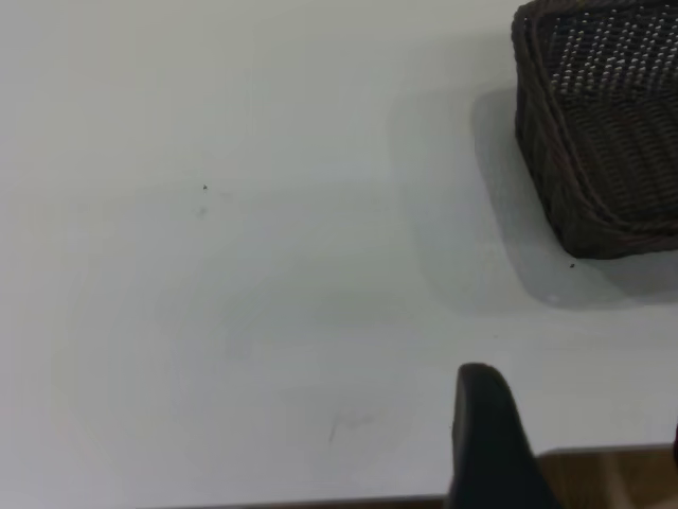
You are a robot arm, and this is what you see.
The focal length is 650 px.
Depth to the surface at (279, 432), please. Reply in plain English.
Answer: From where the picture was taken, the surface at (279, 432) is about 41.4 centimetres away.
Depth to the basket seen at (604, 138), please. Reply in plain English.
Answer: From where the picture was taken, the basket seen at (604, 138) is about 50.8 centimetres away.
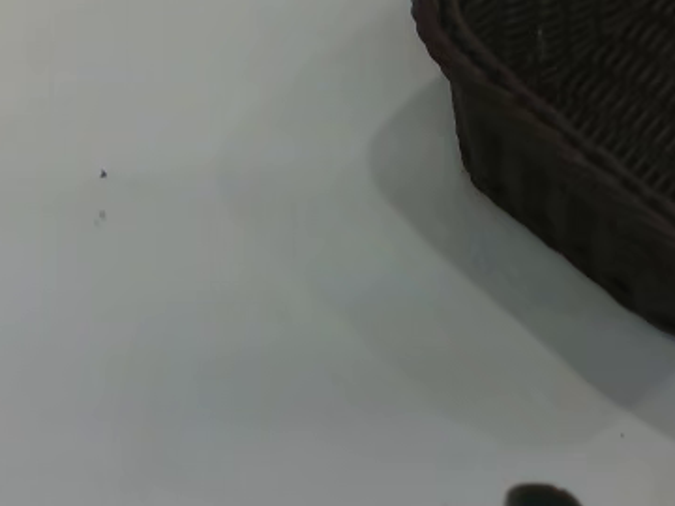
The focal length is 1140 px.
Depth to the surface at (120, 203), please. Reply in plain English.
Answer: From where the picture was taken, the surface at (120, 203) is about 49.5 centimetres away.
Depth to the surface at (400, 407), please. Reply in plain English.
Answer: From where the picture was taken, the surface at (400, 407) is about 44.8 centimetres away.
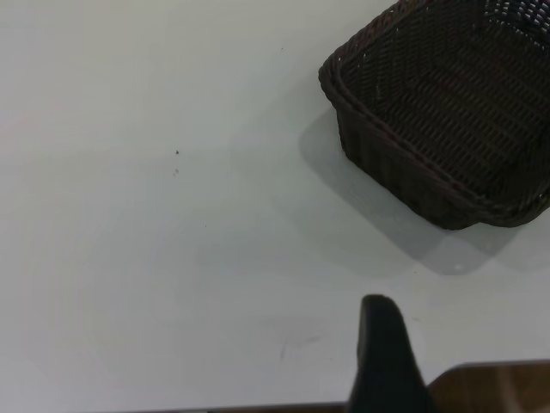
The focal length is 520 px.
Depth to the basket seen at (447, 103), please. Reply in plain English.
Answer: From where the picture was taken, the basket seen at (447, 103) is about 50.8 centimetres away.
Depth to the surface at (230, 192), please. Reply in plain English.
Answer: From where the picture was taken, the surface at (230, 192) is about 48.1 centimetres away.
